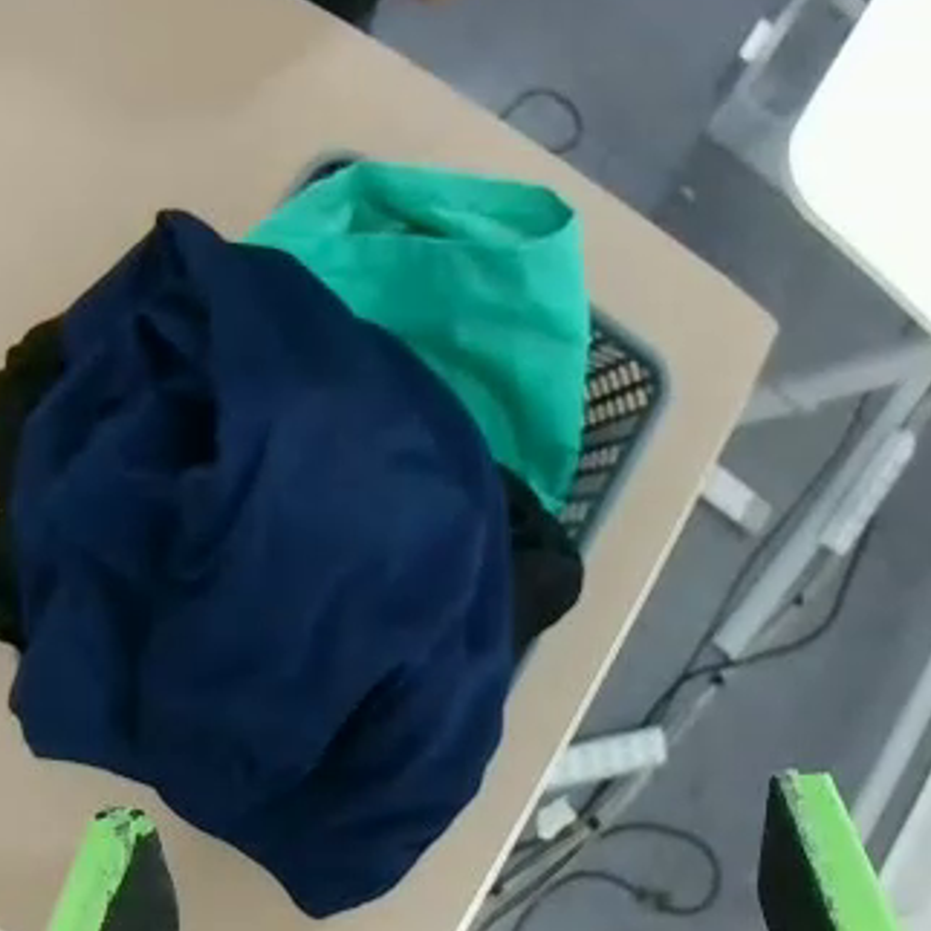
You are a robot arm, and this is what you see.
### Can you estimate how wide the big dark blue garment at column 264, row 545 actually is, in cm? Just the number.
22.1

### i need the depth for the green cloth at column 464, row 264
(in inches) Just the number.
19.0

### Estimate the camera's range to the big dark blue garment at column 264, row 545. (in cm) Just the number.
34.6

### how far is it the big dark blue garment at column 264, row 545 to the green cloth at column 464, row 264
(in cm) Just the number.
20.6

